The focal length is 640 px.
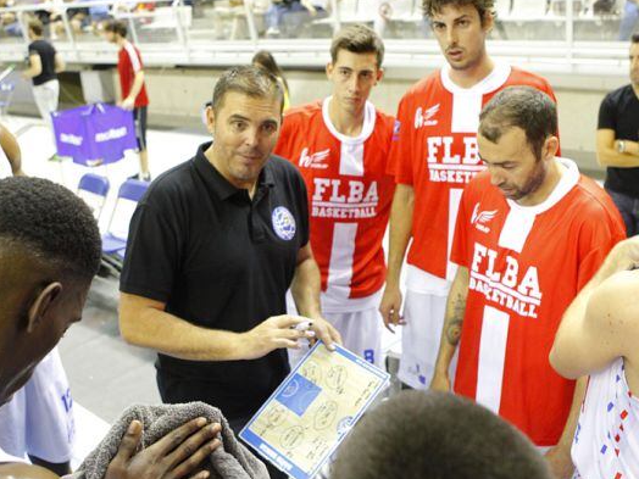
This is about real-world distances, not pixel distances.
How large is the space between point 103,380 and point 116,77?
10112 millimetres

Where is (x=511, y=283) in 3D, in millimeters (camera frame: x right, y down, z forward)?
(659, 150, 2203)

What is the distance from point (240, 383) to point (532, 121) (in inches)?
50.3

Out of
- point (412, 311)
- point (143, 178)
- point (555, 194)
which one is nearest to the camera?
point (555, 194)

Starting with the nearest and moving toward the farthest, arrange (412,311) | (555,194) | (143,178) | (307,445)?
1. (307,445)
2. (555,194)
3. (412,311)
4. (143,178)

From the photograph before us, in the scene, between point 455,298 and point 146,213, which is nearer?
point 146,213

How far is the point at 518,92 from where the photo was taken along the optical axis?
2125 mm

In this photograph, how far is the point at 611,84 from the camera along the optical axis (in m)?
7.10

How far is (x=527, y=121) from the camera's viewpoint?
208cm

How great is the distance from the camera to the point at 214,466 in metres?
1.36

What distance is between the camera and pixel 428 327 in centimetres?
304

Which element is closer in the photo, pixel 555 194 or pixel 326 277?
pixel 555 194

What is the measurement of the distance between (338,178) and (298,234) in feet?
2.63

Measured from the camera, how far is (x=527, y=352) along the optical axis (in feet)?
7.23

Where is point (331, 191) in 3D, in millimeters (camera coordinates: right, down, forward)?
(55, -226, 3030)

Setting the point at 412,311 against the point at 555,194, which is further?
the point at 412,311

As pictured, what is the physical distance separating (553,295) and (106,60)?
11667mm

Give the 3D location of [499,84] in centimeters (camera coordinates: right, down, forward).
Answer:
(78, -67, 278)

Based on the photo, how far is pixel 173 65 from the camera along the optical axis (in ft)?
36.9

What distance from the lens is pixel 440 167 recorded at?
2822mm

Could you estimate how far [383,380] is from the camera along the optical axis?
186 centimetres

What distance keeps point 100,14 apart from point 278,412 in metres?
11.4

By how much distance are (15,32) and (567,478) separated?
1358 cm
